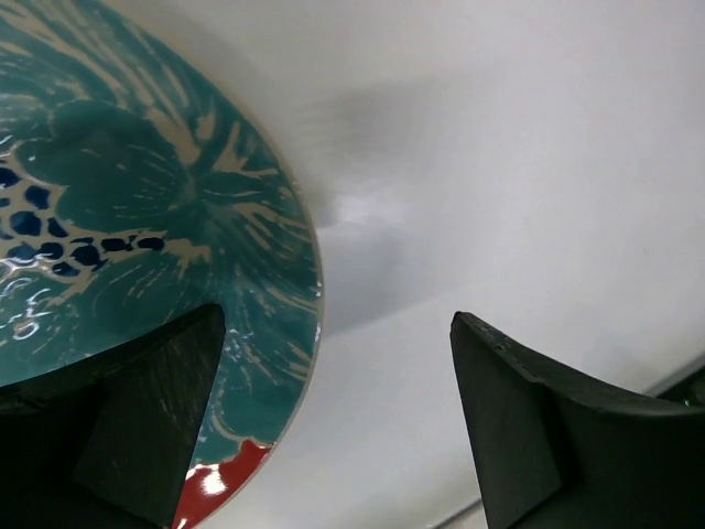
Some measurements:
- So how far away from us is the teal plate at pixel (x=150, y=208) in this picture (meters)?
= 0.120
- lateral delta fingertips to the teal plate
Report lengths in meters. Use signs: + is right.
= -0.051
